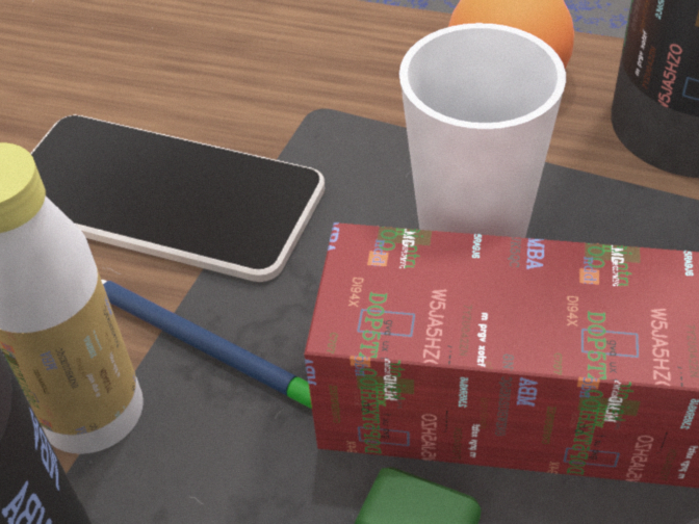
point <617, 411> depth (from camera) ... 0.372 m.
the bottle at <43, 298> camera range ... 0.358 m.
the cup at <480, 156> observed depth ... 0.399 m.
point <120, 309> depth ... 0.481 m.
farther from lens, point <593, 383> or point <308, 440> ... Point <308, 440>.
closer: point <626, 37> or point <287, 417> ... Point <287, 417>.
